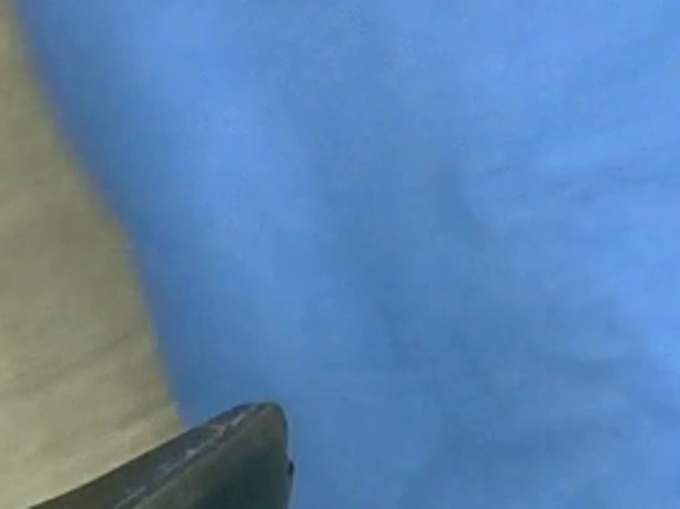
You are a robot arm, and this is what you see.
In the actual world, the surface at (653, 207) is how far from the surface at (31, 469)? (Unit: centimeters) 16 centimeters
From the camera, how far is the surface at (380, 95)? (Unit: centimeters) 22 centimeters
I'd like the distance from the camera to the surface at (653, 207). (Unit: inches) 9 inches
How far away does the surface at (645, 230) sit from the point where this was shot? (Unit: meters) 0.23 meters
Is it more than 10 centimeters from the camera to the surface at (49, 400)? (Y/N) Y
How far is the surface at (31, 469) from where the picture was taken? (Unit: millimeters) 280 millimeters
